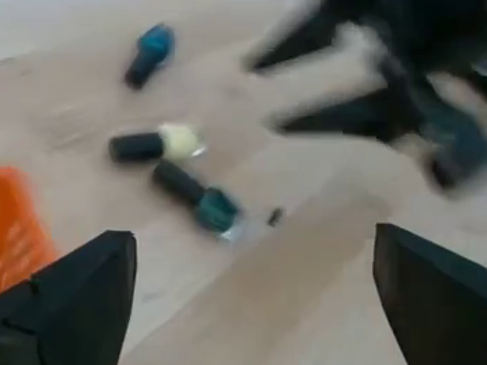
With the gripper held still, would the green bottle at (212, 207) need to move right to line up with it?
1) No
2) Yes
2) Yes
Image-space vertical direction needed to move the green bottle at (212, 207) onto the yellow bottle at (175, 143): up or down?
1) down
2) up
2) up
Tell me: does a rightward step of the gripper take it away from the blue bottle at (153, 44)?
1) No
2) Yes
2) Yes
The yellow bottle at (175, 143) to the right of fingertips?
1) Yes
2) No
2) No
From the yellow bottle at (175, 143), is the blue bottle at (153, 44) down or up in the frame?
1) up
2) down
1) up
